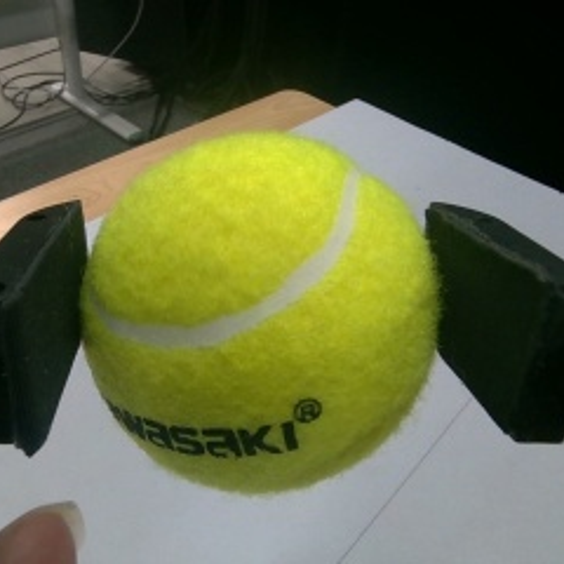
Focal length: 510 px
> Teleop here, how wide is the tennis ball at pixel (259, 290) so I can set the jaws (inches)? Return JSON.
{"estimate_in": 2.2}
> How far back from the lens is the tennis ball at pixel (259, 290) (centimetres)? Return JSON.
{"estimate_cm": 6.5}
